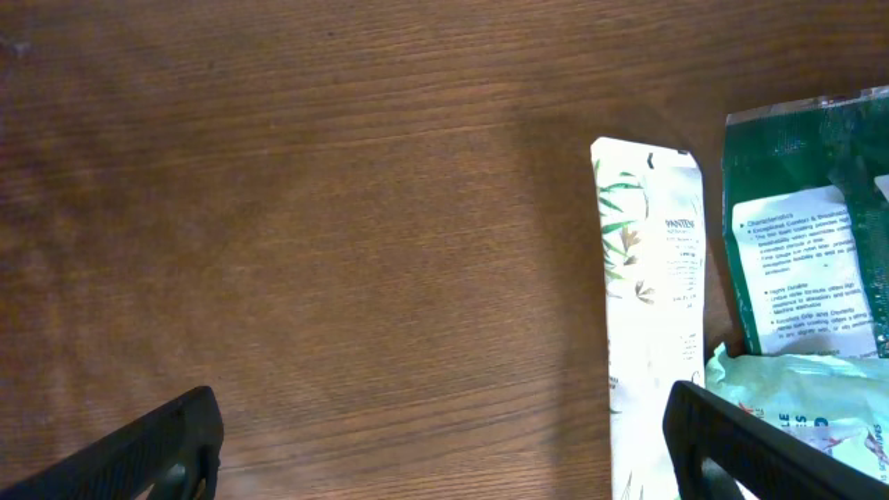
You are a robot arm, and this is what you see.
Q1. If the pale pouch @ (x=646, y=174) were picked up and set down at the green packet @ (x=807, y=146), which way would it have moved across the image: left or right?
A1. Right.

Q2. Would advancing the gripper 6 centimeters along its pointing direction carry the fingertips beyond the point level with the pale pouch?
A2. No.

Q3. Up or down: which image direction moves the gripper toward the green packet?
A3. Up.

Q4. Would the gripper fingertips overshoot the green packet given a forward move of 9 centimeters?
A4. No.

